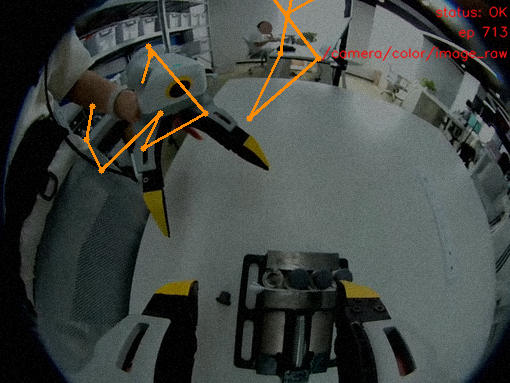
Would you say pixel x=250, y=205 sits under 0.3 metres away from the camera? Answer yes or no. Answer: yes
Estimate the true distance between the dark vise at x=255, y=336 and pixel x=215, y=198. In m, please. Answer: The distance is about 0.204 metres.
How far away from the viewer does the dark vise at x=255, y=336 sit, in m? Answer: Estimated at 0.155 metres.
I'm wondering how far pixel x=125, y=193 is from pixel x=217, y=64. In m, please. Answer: The distance is about 3.431 metres.
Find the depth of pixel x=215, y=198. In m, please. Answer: Maybe 0.257 metres.
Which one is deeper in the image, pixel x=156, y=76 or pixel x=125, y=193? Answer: Pixel x=125, y=193 sits farther back.
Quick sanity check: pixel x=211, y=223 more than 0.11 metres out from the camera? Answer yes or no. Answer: yes
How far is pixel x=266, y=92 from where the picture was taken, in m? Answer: 0.459 metres.
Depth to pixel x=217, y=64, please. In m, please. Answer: I'd estimate 2.360 metres.
